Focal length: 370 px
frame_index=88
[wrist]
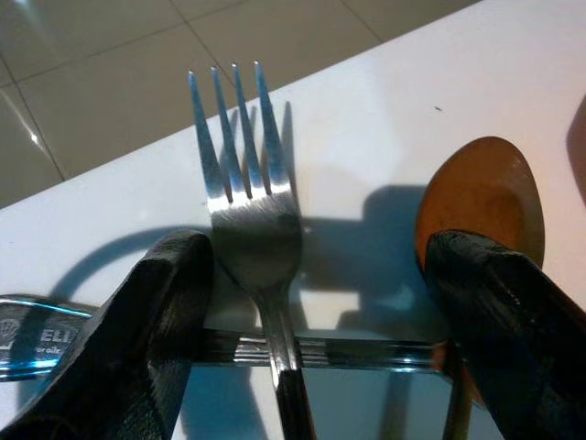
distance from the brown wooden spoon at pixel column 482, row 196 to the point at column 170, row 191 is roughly 3.9 in
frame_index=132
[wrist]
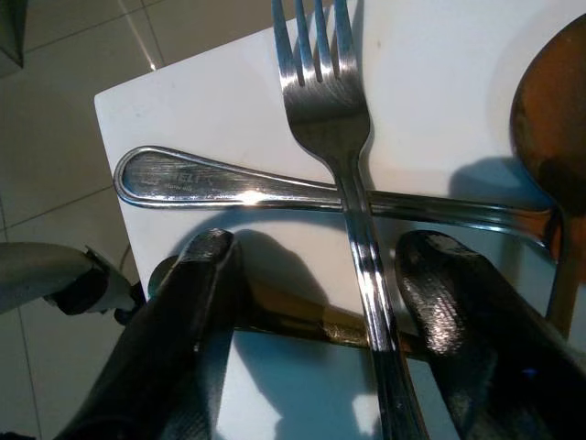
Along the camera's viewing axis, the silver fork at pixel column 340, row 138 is 4.5 in out.
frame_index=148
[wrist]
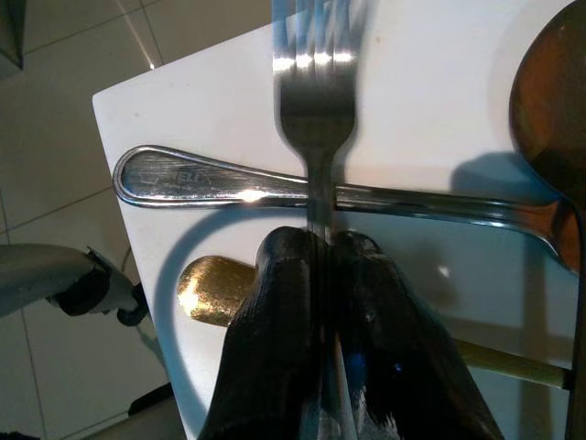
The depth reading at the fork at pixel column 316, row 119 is 4.7 in.
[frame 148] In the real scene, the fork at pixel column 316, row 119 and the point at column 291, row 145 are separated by 0.5 in, point to point.
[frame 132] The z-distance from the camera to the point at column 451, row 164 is 4.3 in.
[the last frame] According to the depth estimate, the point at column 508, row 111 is 4.4 in from the camera.
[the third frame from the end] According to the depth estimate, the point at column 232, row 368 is 3.7 in from the camera.
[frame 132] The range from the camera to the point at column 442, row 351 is 2.9 in.
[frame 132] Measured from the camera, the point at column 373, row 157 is 4.3 in away.
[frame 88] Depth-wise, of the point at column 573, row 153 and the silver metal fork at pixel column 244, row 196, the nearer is the silver metal fork at pixel column 244, row 196.
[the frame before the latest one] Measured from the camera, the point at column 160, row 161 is 4.6 in away.
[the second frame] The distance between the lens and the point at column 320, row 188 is 4.4 in.
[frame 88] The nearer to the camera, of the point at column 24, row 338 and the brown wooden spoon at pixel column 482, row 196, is the point at column 24, row 338.
